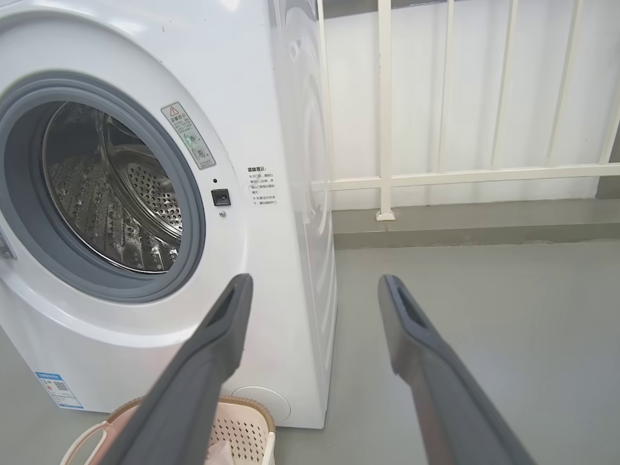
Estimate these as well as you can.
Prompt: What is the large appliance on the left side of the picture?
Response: A front-loading washing machine

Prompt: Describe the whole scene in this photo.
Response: A white front-loading washing machine with its drum open stands on a smooth grey floor, with a light plastic basket in front of it. A pale railing runs along a raised ledge in the background, with a white surface behind it. Two dark grey gripper fingers reach in from the bottom of the view.

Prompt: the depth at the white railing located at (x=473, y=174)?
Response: Somewhere near 102.4 centimeters.

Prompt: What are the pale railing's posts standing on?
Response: A raised grey ledge

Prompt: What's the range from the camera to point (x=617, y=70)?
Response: Depth: 88.6 centimeters.

